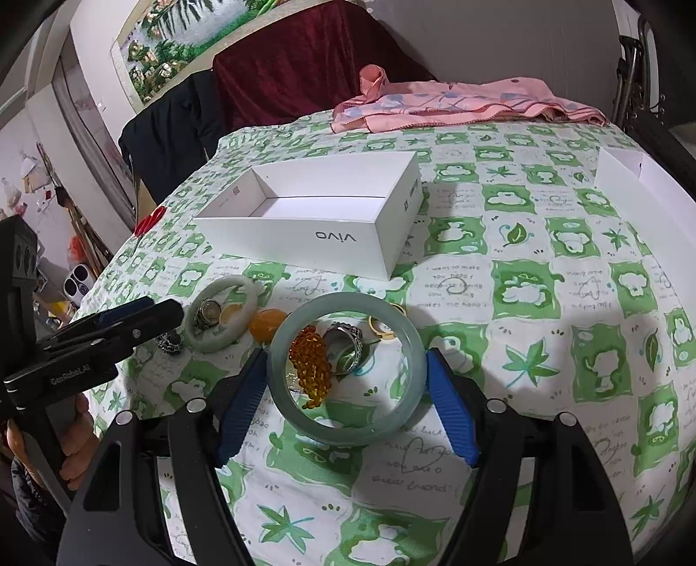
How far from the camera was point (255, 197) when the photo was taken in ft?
0.896

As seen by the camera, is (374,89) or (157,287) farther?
(374,89)

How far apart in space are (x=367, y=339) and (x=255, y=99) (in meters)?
0.716

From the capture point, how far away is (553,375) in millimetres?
95

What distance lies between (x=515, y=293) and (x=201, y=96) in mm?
1036

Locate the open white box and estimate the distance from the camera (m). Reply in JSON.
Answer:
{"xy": [305, 227], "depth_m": 0.161}

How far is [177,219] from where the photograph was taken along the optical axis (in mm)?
371

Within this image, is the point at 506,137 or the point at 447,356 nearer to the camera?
the point at 447,356

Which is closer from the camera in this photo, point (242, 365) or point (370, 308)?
point (370, 308)

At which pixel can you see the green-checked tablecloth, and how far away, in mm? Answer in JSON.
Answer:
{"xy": [544, 270], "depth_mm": 134}

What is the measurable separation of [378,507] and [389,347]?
0.081 meters

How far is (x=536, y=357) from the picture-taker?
0.105m

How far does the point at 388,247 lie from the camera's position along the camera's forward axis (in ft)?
0.514

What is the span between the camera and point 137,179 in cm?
80.6

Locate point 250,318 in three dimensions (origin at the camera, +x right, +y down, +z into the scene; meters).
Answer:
(-0.066, 0.023, 0.177)

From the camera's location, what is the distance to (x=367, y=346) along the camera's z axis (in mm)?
140

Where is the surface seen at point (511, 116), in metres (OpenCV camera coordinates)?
(0.255, -0.260, 0.290)

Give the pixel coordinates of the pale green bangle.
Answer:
(279, 370)

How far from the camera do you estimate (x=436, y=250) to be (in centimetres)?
17.1

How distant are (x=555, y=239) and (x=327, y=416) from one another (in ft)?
0.608
